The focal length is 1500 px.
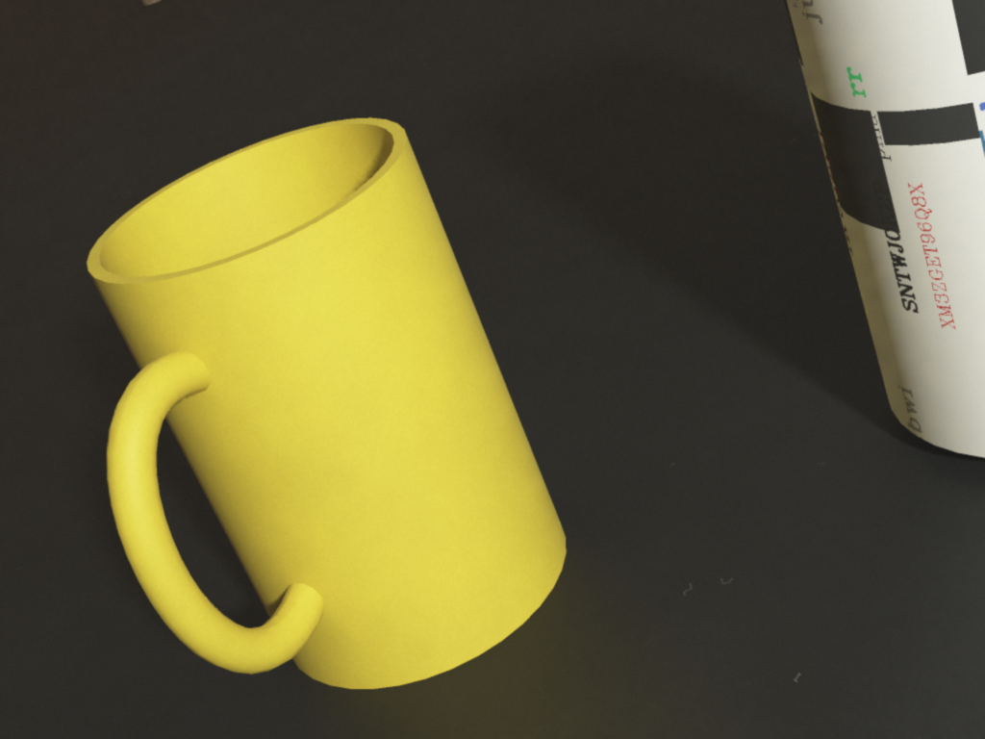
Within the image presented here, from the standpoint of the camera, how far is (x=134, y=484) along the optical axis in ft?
0.988

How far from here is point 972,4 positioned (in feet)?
0.943

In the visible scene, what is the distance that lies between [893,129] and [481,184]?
33.5 cm

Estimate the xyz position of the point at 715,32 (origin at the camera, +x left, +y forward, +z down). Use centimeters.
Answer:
(-10.4, 69.9, -15.7)

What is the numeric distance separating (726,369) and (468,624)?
12.3 cm

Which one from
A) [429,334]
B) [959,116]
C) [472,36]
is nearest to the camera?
[959,116]

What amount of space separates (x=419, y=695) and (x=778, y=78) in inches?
14.12

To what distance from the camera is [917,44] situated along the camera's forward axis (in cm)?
29.6

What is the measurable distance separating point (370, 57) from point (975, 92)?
621 millimetres

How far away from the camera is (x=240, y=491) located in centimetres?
33.7

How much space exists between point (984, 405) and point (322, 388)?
0.147 meters

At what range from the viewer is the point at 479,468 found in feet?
1.132

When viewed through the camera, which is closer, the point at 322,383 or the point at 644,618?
the point at 322,383

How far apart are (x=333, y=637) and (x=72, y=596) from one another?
12.9cm

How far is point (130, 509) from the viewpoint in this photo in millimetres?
301

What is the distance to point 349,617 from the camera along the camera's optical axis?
348 mm

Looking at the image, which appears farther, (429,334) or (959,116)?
(429,334)

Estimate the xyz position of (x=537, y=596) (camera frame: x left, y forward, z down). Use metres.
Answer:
(-0.011, 0.363, 0.055)

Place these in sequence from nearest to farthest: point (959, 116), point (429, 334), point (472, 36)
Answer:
point (959, 116)
point (429, 334)
point (472, 36)

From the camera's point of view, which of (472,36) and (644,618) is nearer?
(644,618)

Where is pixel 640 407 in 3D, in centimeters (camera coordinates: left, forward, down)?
(-4.2, 42.9, 1.1)

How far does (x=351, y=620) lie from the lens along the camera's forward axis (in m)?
0.348

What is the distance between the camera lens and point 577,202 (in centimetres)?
57.8
